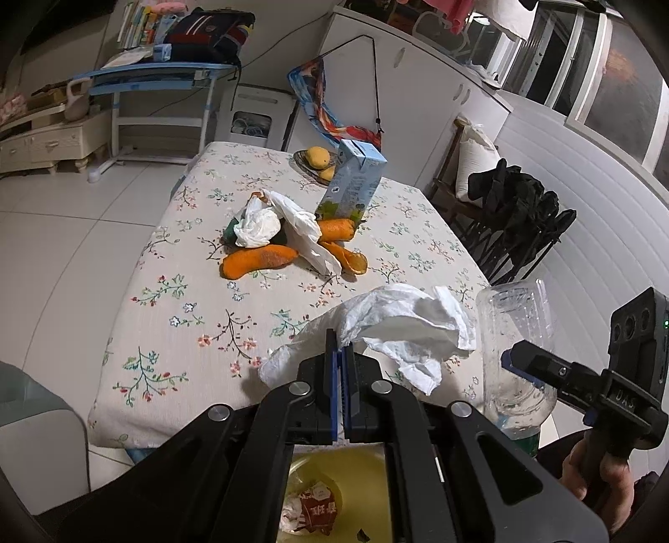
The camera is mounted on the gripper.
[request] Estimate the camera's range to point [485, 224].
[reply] 44.2 inches.
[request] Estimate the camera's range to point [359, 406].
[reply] 2.8 inches.
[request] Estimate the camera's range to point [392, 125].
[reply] 46.6 inches.
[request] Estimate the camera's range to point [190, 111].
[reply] 40.2 inches.
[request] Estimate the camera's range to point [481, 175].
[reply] 40.1 inches.
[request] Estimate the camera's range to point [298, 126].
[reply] 44.2 inches.
